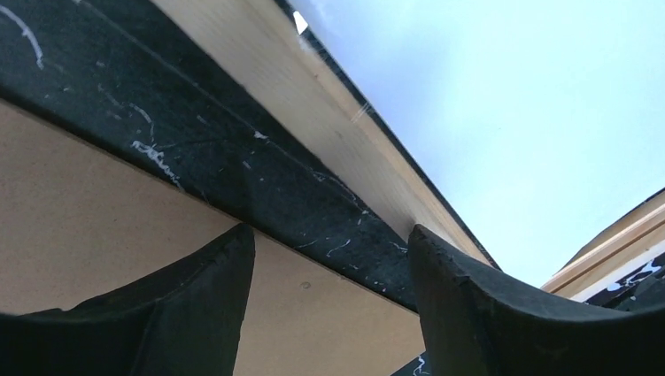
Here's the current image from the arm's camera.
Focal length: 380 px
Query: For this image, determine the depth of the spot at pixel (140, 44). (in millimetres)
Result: 105 mm or so.
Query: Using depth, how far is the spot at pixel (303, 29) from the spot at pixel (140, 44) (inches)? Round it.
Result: Somewhere around 2 in.
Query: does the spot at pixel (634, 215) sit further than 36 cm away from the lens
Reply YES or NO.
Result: NO
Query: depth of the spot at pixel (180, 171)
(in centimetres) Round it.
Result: Its depth is about 13 cm.
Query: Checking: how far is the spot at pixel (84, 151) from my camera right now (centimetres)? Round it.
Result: Its depth is about 12 cm.
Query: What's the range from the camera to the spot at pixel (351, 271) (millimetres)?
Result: Roughly 186 mm.
